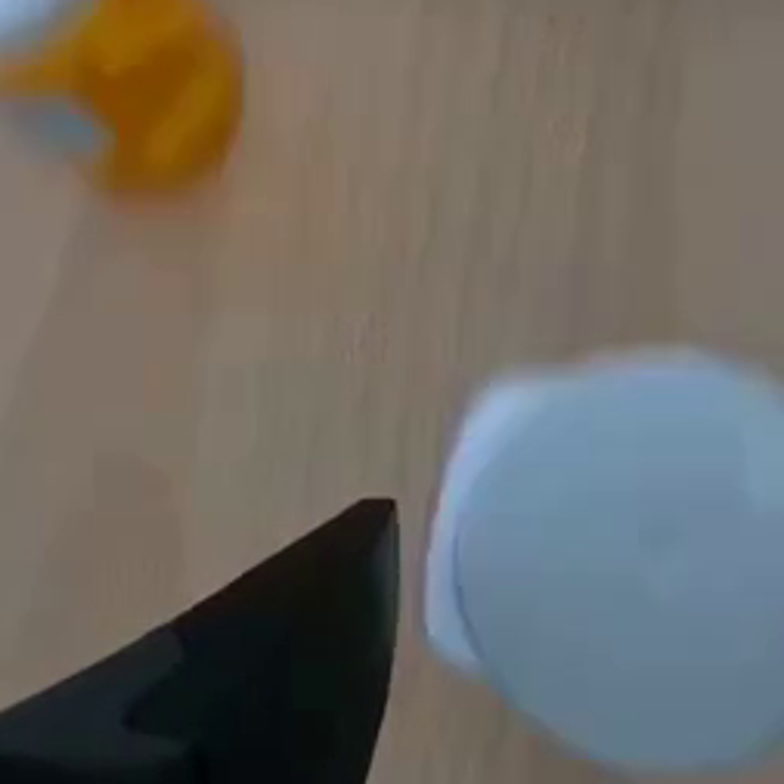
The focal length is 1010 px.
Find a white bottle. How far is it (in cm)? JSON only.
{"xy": [649, 543], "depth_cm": 9.4}
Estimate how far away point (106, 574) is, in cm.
17.9
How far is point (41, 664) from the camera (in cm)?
17.7
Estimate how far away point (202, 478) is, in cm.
18.1
